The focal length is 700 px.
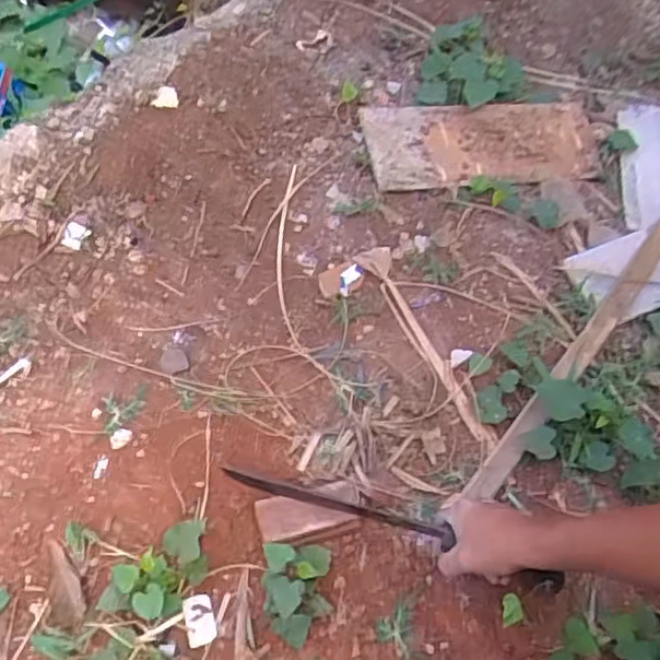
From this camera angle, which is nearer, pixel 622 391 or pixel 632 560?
pixel 632 560

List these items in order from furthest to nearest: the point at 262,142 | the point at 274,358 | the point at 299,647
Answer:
the point at 262,142
the point at 274,358
the point at 299,647

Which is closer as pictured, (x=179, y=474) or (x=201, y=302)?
(x=179, y=474)

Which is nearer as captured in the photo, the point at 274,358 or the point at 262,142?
the point at 274,358

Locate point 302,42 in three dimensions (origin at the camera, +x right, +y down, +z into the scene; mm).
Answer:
(-45, -470, 1144)

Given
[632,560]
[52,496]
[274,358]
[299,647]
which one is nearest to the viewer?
[632,560]

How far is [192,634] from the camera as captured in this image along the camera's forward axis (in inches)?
28.72

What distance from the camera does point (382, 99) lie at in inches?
43.83

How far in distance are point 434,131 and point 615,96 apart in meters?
0.369

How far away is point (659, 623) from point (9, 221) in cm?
90.5

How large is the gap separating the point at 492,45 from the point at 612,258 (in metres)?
0.464

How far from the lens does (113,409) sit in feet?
2.727

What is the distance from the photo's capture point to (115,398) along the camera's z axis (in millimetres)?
839

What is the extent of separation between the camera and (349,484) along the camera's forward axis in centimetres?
81.0

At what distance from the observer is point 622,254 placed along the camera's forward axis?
1.022 metres

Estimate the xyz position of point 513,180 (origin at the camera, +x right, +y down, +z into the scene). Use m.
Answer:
(0.281, -0.229, 1.078)

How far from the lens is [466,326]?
946 millimetres

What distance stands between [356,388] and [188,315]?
23.5cm

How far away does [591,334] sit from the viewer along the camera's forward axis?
945 mm

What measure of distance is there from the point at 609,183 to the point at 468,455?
54.0 cm

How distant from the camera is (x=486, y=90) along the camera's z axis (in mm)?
1111

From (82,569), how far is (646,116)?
1.098m

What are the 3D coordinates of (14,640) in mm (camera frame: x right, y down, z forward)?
(-326, 322, 726)
